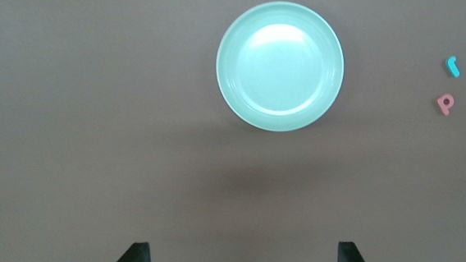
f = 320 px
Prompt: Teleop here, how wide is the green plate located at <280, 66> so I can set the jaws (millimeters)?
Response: 199 mm

